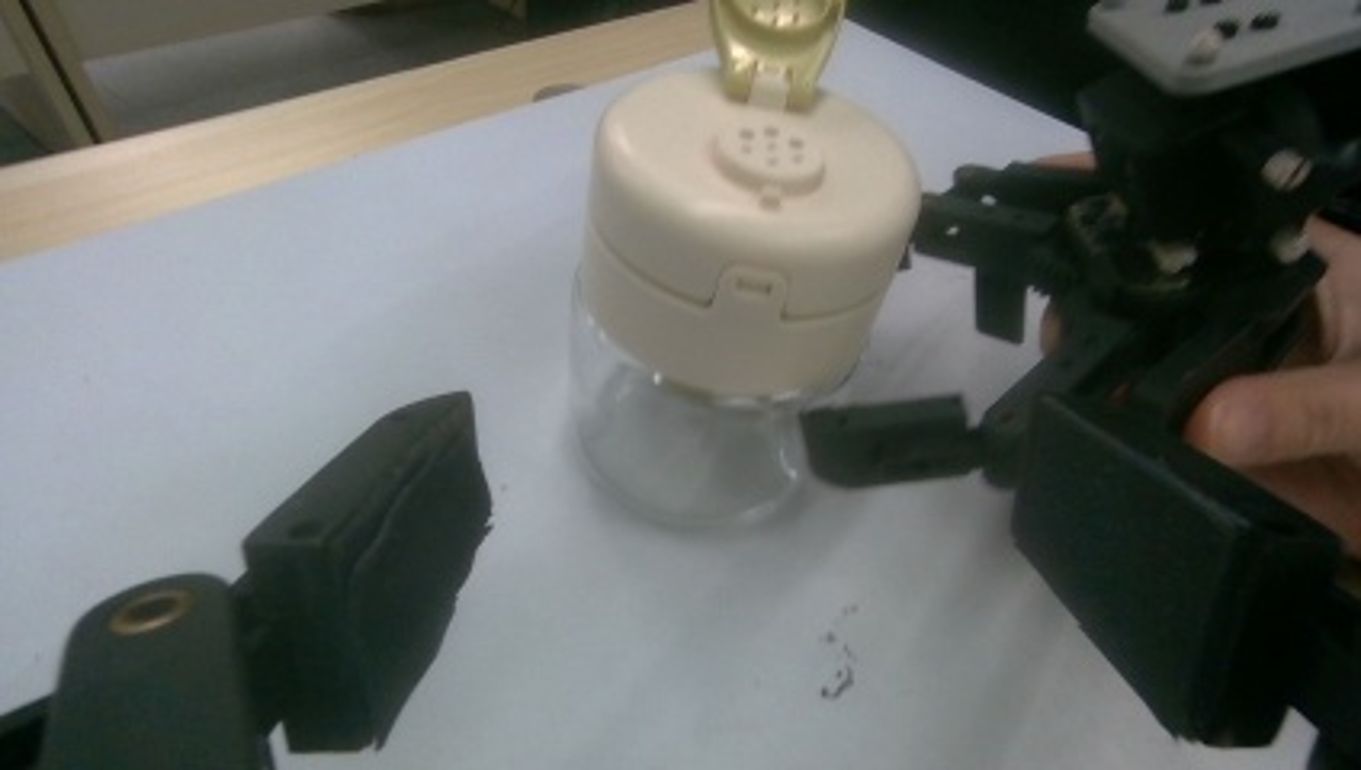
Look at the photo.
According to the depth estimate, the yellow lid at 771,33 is 6.3 in from the camera.
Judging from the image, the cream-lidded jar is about 5.1 in long.
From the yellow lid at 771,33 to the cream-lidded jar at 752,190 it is 1.7 in.
